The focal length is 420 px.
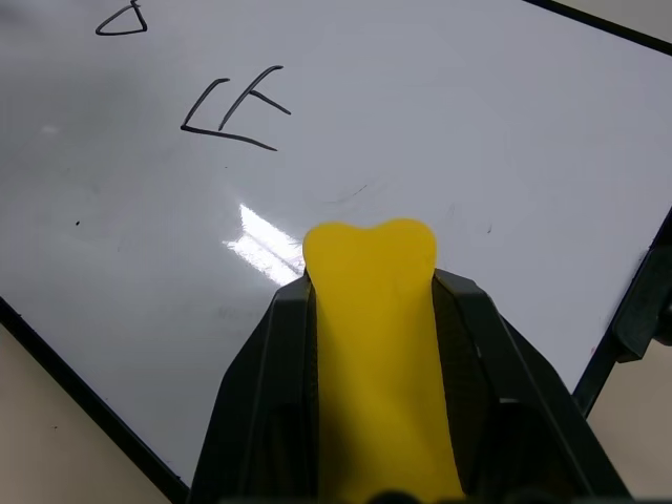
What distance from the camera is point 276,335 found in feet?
0.238

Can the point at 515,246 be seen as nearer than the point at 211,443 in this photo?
No

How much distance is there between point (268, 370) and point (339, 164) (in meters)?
0.088

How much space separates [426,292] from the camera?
0.097 metres

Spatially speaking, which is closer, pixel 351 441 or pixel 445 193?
pixel 351 441

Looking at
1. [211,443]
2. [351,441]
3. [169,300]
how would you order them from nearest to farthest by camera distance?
[211,443], [351,441], [169,300]

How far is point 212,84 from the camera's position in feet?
0.508

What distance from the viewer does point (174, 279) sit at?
0.123 m

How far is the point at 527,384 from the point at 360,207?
8.0cm

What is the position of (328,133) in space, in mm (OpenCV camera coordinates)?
(-1, -41, 144)

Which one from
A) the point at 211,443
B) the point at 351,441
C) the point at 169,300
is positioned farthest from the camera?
the point at 169,300

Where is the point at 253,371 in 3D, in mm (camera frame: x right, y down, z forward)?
(-13, 20, 68)

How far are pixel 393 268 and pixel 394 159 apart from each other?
53 millimetres

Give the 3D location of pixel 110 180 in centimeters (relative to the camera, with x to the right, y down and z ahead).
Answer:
(-7.4, -2.4, 13.8)

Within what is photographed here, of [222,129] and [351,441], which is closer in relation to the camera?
[351,441]

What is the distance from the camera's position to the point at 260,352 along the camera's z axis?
0.071 metres

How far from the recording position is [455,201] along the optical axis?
130 millimetres

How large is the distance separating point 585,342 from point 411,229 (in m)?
0.055

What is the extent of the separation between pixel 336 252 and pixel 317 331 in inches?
0.80

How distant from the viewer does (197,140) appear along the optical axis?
0.476 ft

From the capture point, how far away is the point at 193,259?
0.413 feet

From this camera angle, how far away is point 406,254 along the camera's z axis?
3.97 inches
